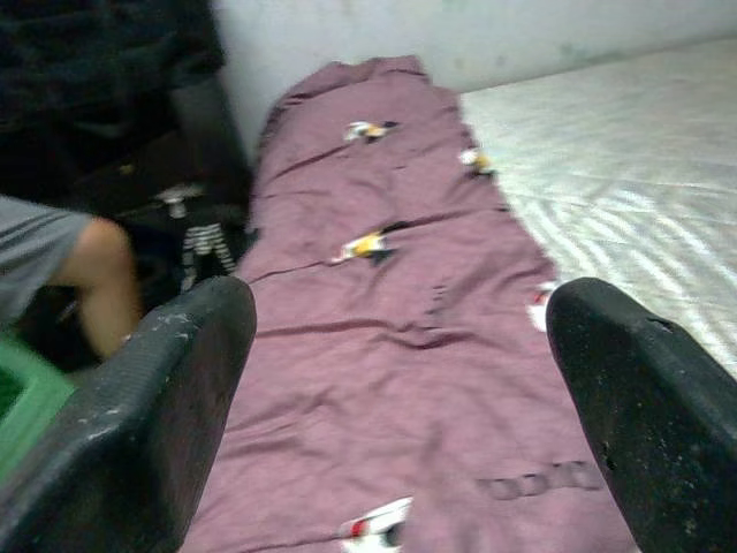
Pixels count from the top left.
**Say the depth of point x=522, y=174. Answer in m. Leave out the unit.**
0.851

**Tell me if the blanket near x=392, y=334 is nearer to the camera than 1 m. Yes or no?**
yes

